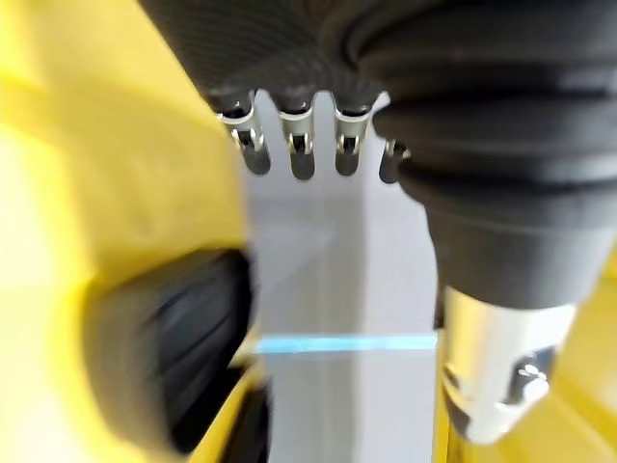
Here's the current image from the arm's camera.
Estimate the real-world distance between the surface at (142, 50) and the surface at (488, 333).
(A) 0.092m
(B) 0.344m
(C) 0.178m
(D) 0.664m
B
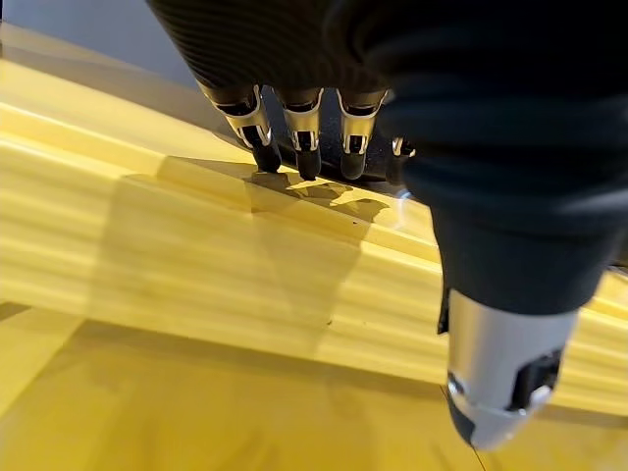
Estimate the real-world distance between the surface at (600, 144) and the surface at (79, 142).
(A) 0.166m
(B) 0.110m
B
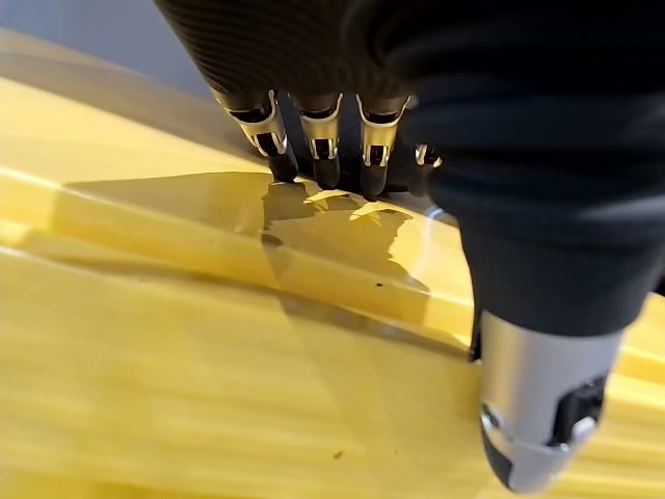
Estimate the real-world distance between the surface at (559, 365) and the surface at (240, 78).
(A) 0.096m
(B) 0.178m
A
